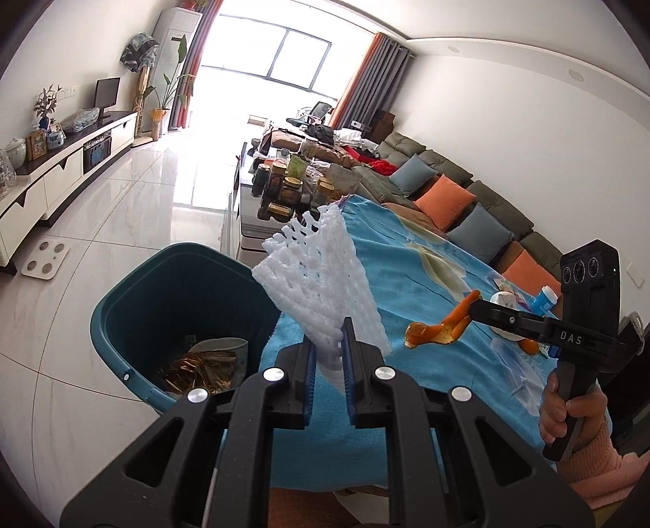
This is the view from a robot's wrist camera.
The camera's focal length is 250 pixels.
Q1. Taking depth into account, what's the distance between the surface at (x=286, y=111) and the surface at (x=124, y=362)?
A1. roughly 524 cm

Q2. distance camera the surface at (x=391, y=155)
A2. roughly 272 cm

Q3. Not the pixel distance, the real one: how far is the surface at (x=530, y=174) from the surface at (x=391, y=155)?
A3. roughly 164 cm

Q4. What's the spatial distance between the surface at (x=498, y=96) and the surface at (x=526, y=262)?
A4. roughly 186 cm

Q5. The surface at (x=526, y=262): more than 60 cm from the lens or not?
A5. yes

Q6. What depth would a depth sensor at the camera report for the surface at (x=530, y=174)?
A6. roughly 150 cm

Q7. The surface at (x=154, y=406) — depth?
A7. roughly 14 cm

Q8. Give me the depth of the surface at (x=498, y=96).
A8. roughly 172 cm

